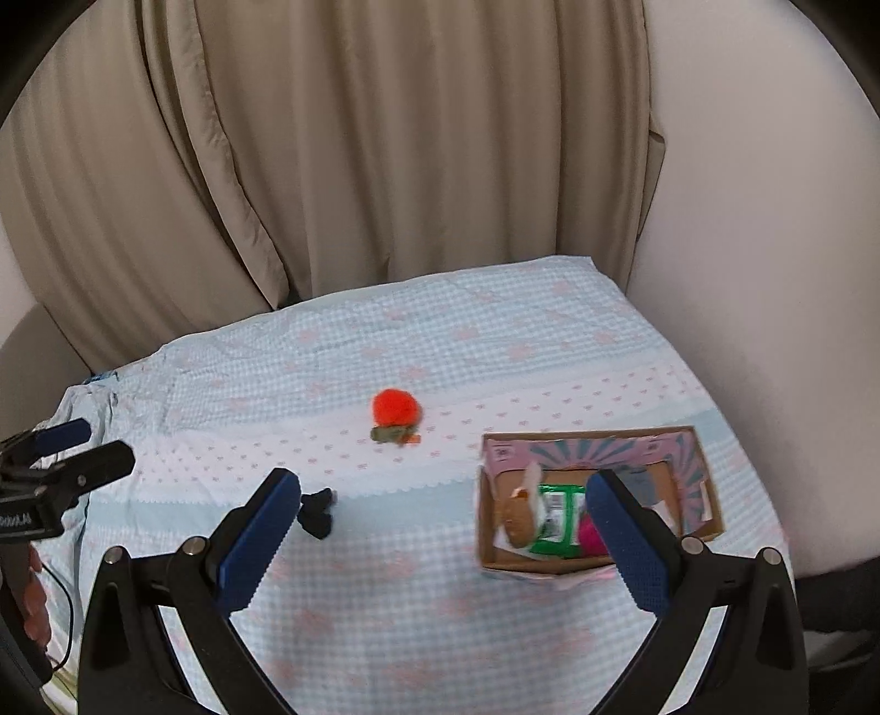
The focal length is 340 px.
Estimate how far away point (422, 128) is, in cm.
63.5
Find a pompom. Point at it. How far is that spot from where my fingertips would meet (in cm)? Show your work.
Where the fingertips would meet: pixel (442, 465), depth ~ 12.9 cm
Pompom: pixel (395, 408), depth ~ 52.9 cm
Forward = object depth - fingertip depth = 52.9 - 12.9 = 40.0 cm
Right of the fingertips ~ -7.0 cm
Down from the fingertips ~ 2.0 cm
Total distance = sqrt(forward**2 + right**2 + down**2) = sqrt(40.0**2 + (-7.0)**2 + 2.0**2) = 40.7 cm
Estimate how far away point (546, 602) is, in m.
0.349
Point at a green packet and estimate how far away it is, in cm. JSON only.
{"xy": [564, 500], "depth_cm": 40.7}
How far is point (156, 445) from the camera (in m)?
0.541
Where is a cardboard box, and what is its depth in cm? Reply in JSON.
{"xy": [710, 529], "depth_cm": 29.1}
